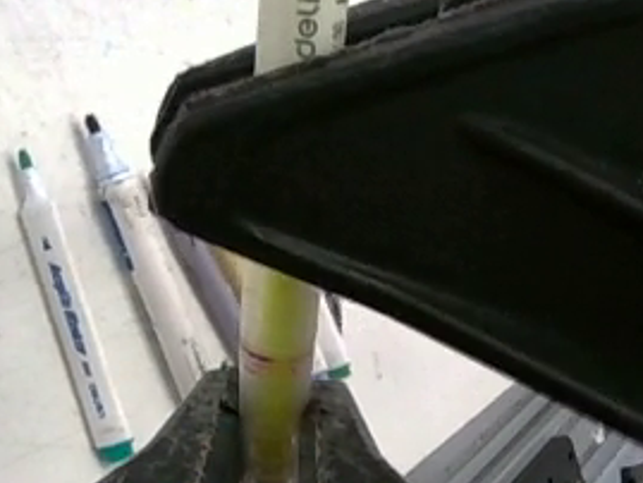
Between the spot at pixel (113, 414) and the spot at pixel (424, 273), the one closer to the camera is the spot at pixel (424, 273).
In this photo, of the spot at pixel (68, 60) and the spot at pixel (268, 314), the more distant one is the spot at pixel (68, 60).
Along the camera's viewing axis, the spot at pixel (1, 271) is 0.310 meters out.
